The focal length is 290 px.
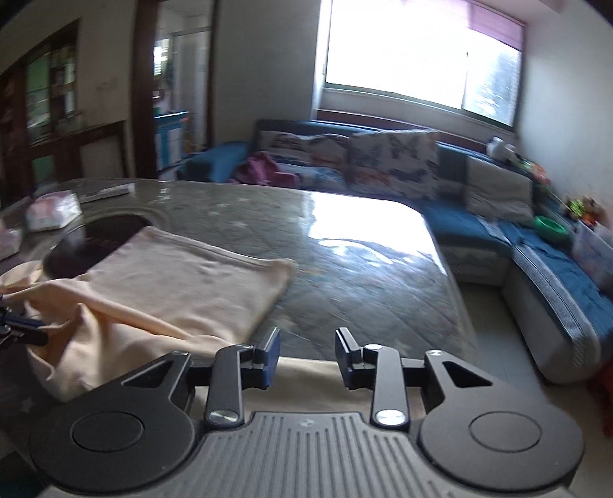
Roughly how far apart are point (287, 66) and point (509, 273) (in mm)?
1984

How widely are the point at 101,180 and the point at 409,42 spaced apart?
271.3 centimetres

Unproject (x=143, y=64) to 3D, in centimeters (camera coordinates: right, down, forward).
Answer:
(-140.1, -172.9, 169.4)

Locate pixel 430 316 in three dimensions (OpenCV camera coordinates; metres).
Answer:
(0.152, 0.064, 0.324)

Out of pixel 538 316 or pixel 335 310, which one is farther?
pixel 538 316

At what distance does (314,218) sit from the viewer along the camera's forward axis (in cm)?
53.4

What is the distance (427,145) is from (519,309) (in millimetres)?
1171

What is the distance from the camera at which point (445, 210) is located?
1609 mm

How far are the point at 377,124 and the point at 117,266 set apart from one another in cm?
217.7

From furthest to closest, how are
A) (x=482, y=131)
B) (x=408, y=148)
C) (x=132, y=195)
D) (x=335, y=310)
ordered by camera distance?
(x=482, y=131) → (x=408, y=148) → (x=132, y=195) → (x=335, y=310)

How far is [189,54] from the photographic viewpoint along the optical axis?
3063 mm

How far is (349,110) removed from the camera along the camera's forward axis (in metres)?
2.293

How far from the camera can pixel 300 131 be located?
181.2 cm

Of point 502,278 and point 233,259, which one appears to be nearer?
point 233,259

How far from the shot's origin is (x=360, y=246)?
0.456 metres

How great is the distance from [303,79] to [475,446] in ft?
7.084

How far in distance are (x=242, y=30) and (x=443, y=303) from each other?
221.4 centimetres

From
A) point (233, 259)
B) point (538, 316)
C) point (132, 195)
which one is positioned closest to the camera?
point (233, 259)

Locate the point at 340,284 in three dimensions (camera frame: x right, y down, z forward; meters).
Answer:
(0.043, 0.024, 0.368)

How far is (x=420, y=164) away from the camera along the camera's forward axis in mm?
1693

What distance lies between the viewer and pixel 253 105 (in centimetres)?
184.6

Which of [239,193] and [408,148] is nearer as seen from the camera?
[239,193]

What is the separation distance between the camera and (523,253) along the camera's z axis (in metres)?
1.215
